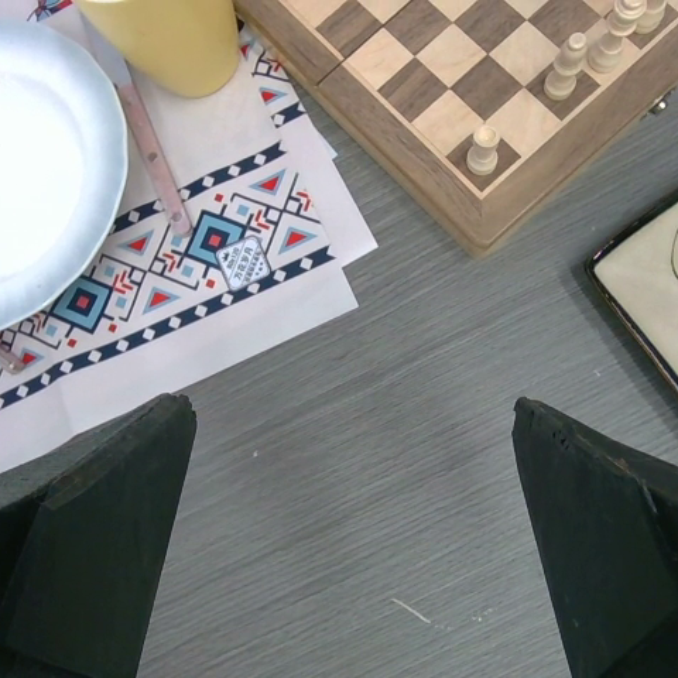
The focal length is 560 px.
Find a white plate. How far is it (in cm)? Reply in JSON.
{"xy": [19, 130], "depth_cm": 36.6}
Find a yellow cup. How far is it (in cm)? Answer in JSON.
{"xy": [180, 41], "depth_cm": 30.7}
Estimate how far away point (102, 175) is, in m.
0.331
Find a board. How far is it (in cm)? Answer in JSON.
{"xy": [411, 74], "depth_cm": 32.5}
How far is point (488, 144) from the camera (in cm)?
28.4
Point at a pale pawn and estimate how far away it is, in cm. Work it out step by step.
Position in the image: (571, 57)
Edges: (552, 97), (584, 34)
Size in the image = √((584 - 552)² + (97 - 34)²) = 71 px
Physical size ≈ 3.9 cm
Distance = focal length × physical size / size in the image = 560 × 3.9 / 71 = 30.8 cm
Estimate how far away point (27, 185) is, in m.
0.361
